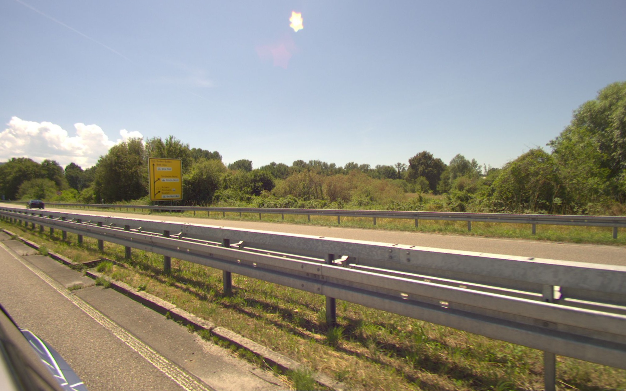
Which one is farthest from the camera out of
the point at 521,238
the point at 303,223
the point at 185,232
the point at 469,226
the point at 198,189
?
the point at 198,189

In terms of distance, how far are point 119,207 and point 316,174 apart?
27.4 metres

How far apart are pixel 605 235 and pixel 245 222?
16.5 metres

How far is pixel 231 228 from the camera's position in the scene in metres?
17.1

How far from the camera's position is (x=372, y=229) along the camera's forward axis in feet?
46.5

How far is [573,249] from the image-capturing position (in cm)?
830

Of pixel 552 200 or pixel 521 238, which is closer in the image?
pixel 521 238

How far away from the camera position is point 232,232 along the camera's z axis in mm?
15101

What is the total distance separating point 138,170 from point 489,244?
4841 cm

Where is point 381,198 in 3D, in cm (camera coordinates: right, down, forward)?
(662, 38, 2941)

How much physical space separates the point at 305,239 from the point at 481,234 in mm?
6168

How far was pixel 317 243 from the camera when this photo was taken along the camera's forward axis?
34.6 ft

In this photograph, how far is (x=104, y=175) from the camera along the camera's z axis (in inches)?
1835

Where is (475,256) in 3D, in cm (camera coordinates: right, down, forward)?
(399, 145, 776)

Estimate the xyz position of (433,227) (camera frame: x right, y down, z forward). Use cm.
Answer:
(522, 135, 1355)

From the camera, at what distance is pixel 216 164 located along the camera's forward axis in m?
48.1

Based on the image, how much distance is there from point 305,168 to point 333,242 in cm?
2124

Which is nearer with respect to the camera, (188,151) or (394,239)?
(394,239)

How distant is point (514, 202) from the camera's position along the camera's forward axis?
1610 cm

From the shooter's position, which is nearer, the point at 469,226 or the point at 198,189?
the point at 469,226

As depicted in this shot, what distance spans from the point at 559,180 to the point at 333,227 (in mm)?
9714

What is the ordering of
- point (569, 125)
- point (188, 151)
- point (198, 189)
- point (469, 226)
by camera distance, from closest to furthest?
point (469, 226) → point (569, 125) → point (198, 189) → point (188, 151)

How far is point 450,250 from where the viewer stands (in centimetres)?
879
